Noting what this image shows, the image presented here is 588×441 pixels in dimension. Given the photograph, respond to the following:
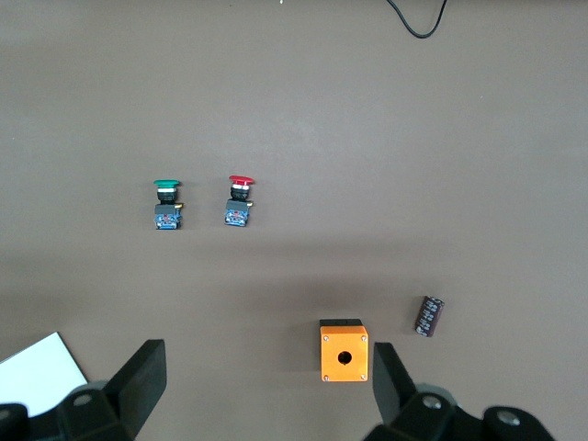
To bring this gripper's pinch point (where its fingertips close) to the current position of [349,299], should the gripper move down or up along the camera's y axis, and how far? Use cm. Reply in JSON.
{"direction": "down", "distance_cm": 7.2}

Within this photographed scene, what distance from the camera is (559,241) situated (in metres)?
0.59

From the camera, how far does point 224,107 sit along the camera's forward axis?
573mm

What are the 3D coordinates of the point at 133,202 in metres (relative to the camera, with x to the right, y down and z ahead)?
(-0.271, -0.032, 0.589)

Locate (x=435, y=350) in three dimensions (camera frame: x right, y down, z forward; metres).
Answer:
(0.241, 0.224, 0.615)

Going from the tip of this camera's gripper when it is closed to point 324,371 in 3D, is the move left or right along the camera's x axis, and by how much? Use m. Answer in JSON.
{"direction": "right", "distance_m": 0.055}

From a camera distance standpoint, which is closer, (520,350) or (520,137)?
(520,137)

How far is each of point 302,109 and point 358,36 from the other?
14.4 centimetres

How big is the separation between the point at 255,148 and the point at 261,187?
0.212 feet

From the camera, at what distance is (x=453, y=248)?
596 mm

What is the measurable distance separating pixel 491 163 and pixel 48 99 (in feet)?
2.40

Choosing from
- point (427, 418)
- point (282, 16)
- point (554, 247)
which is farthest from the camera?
point (554, 247)

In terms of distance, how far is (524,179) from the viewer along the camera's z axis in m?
0.58

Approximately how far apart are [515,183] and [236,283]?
19.47 inches

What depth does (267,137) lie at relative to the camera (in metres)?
0.58

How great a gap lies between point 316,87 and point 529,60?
343mm

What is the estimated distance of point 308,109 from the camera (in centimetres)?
57.2

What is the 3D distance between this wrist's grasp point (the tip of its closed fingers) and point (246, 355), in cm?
49.1

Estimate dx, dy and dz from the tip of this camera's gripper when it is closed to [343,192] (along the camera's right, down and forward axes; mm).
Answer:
(88, -108, 423)

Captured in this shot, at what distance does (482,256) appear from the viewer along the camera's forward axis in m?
0.60

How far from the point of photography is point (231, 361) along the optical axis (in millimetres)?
618

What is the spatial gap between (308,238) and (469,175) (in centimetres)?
28.5

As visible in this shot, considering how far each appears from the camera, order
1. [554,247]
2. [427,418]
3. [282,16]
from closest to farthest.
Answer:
[427,418] < [282,16] < [554,247]

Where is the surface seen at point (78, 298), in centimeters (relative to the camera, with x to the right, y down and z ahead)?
(-37.4, 13.1, 60.6)

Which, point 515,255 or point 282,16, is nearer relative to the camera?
point 282,16

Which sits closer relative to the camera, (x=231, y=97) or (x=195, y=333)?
(x=231, y=97)

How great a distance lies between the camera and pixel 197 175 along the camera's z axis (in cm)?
58.5
